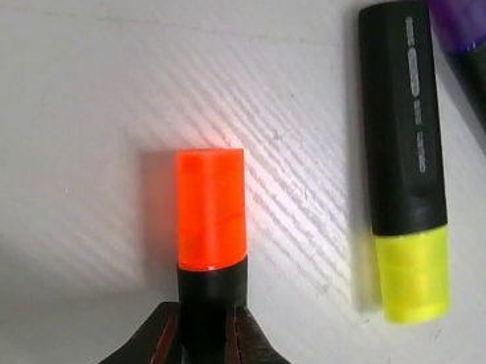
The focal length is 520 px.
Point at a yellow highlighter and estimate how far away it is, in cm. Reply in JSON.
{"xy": [396, 45], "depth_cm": 15.7}
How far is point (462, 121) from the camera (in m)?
0.186
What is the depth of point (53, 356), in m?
0.153
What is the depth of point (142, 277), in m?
0.157
